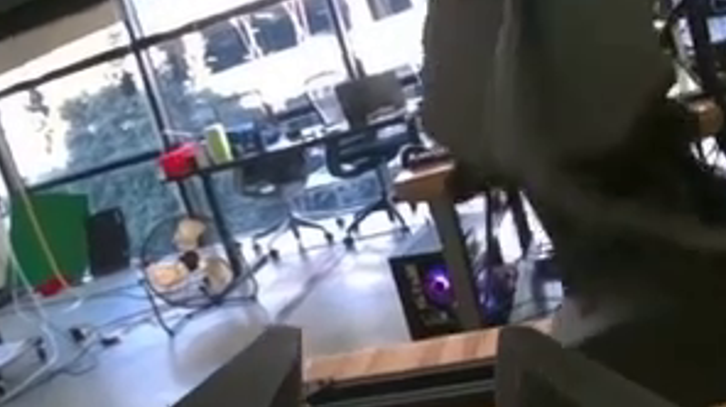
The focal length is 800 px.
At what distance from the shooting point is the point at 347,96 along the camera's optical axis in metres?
4.63

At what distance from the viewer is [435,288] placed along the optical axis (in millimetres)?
2761

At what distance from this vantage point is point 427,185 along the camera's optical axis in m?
2.12

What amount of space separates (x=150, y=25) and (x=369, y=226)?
6.297ft

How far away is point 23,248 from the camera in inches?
203.26

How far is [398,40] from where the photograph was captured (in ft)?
15.63

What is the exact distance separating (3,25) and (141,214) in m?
1.59

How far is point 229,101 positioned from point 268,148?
0.43 metres

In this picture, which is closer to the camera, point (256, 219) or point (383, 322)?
point (383, 322)

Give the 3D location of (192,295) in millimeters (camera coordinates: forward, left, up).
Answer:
(4883, 1060, -572)

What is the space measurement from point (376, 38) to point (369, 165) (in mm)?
771

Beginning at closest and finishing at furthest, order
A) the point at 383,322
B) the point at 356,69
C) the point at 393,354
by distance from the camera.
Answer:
the point at 393,354
the point at 383,322
the point at 356,69

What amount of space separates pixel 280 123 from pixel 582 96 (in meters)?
4.80

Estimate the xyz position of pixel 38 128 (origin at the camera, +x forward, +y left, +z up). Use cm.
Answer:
(536.6, 222.9, 51.2)

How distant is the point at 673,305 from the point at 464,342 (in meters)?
0.65

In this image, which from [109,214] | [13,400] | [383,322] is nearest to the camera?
[383,322]

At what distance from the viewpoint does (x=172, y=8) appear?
5049mm

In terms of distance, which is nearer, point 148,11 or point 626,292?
point 626,292

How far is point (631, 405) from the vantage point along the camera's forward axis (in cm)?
8.0

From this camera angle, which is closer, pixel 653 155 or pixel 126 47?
pixel 653 155

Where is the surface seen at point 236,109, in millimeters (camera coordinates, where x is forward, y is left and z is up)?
(5063, 808, 599)

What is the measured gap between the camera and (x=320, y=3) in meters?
4.83

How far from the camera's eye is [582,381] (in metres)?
0.09
